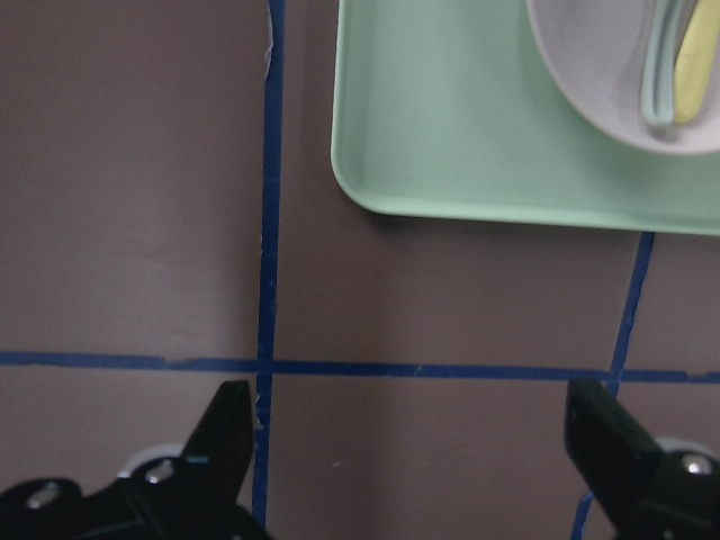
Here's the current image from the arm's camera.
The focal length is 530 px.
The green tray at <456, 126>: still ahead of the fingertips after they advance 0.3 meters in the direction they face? no
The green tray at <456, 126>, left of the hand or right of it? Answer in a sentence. To center on the green tray at <456, 126>, the arm must translate right.
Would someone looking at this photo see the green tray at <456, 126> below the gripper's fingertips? No.
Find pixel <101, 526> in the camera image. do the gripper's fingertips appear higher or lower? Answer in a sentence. In the camera image, the gripper's fingertips appear higher than pixel <101, 526>.
